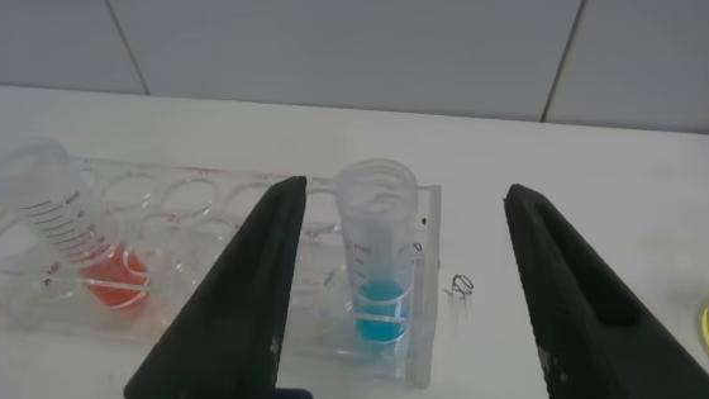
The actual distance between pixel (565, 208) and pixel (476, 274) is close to 0.098 m.
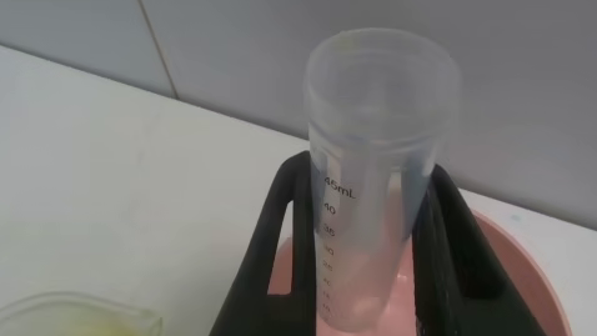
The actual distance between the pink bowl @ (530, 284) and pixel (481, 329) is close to 0.157 m.
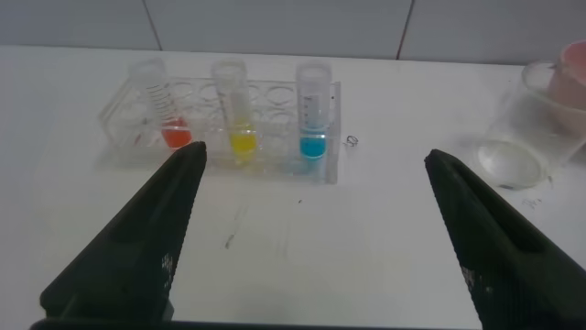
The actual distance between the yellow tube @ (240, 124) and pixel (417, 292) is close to 0.216 m.
